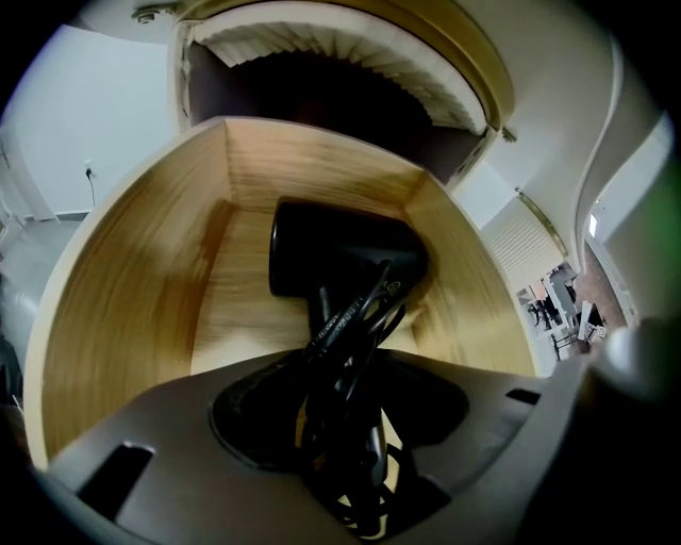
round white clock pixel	Not in frame
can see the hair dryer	Yep
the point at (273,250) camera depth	0.085 m
